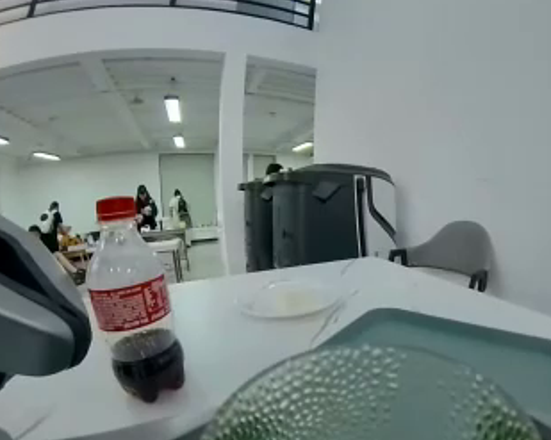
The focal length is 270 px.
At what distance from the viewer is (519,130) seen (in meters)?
0.868

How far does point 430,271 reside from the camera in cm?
126.3

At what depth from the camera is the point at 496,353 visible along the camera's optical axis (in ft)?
0.597

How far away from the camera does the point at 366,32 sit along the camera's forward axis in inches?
80.17

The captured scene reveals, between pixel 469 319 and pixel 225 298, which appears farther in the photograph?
pixel 225 298

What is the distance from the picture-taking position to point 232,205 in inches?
111.39

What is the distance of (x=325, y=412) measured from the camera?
80mm

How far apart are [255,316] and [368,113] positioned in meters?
2.046

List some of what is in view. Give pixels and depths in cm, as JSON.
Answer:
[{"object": "tray", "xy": [525, 353], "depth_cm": 16.8}]

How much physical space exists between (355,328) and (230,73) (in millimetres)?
2990

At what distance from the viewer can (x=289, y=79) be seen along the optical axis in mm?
3332

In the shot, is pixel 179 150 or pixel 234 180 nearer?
pixel 234 180

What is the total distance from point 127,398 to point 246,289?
0.280 metres

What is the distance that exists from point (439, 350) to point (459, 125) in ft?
4.626

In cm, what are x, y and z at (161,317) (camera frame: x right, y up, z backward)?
(-9.1, -7.0, -20.4)

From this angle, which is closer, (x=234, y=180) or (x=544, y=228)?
(x=544, y=228)

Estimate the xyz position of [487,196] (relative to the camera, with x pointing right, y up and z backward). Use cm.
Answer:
(97.1, 16.0, -102.7)

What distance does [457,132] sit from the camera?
1.211 meters
